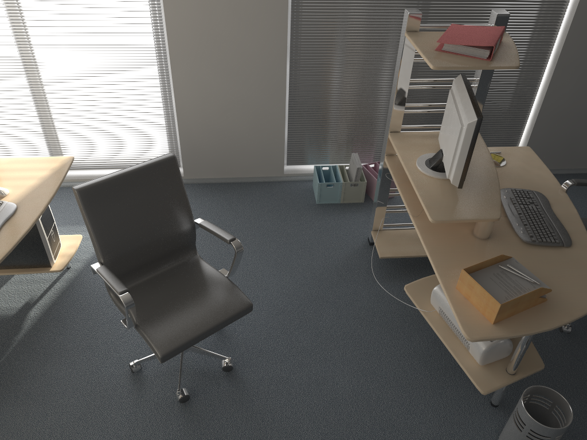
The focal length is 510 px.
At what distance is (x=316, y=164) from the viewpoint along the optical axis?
4177 mm

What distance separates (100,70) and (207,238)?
4.52 feet

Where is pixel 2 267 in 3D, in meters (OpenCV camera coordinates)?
(-1.74, 0.28, 3.04)

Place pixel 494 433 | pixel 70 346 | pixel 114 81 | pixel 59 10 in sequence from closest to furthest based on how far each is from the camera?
pixel 494 433
pixel 70 346
pixel 59 10
pixel 114 81

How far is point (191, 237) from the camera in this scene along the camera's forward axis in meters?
2.59

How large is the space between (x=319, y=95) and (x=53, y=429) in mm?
2724

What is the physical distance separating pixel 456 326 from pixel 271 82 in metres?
2.11

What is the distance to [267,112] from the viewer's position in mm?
3770

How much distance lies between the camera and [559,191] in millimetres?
2839

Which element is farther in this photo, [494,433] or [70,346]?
[70,346]

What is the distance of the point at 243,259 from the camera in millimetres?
3385

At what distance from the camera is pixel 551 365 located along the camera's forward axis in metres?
2.80

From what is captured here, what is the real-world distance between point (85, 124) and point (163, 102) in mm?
604

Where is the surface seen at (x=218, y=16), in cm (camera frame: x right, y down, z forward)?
(-49, -133, 331)

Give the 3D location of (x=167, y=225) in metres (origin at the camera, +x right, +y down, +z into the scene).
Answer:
(-0.61, 0.03, 2.45)

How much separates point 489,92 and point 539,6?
665mm

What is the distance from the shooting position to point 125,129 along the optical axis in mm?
3814

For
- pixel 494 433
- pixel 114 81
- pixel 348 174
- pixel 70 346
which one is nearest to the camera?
pixel 494 433

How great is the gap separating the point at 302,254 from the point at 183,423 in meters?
1.38

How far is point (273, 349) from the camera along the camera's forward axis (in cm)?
282

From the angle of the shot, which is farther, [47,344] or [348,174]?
[348,174]

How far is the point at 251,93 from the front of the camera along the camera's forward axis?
3.67 metres

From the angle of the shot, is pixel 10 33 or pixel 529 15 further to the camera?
pixel 529 15
